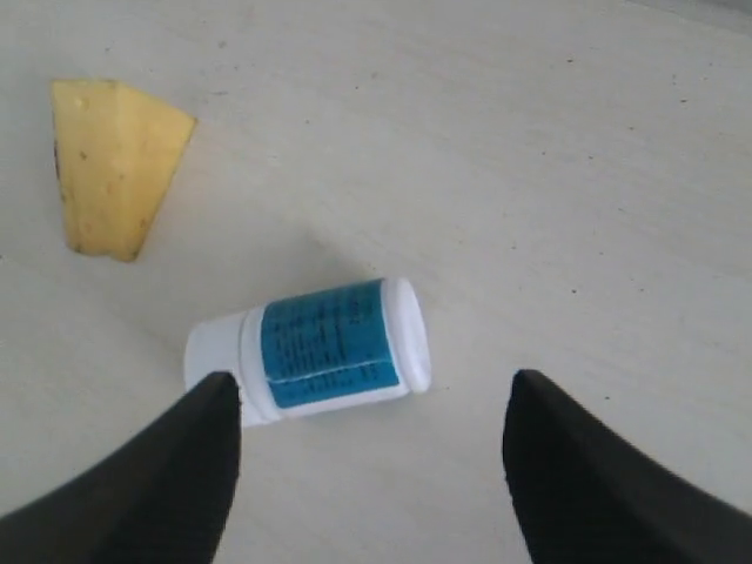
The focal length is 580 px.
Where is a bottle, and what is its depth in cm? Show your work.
Position in the image: (348, 346)
Endpoints: (293, 297), (316, 412)
Size in the image = √((316 - 293)² + (412 - 297)²) = 117 px
Real size ≈ 3.6 cm
Distance from the camera = focal length · real size / size in the image = 580 · 3.6 / 117 = 17.8 cm
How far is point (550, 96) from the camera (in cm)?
22.4
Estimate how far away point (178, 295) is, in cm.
23.1
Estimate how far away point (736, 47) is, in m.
0.213
